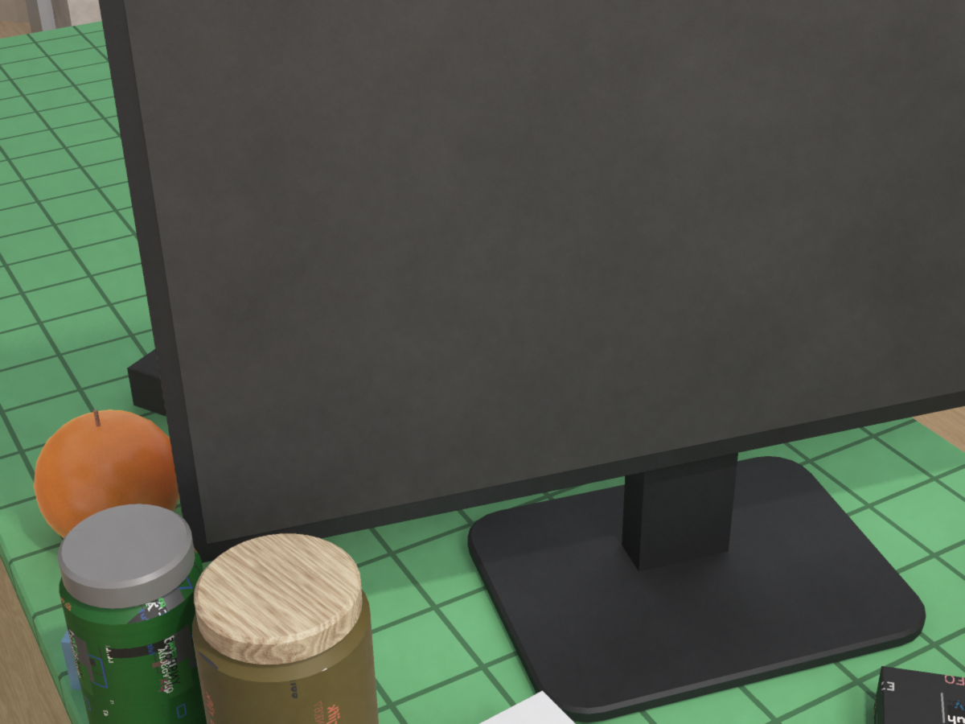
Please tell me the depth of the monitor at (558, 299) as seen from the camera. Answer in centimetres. Its depth is about 65.7 cm.
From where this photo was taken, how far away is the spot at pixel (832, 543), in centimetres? It's about 79.7 cm away.
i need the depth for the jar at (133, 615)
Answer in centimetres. About 60.3 cm.
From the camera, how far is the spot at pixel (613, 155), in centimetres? Roughly 62.6 cm from the viewpoint.
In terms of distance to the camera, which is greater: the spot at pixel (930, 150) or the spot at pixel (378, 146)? The spot at pixel (930, 150) is farther.
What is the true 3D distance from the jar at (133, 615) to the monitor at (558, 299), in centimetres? About 23.9 cm, straight-line.
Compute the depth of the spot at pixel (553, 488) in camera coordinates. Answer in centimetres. Roughly 71.6 cm.
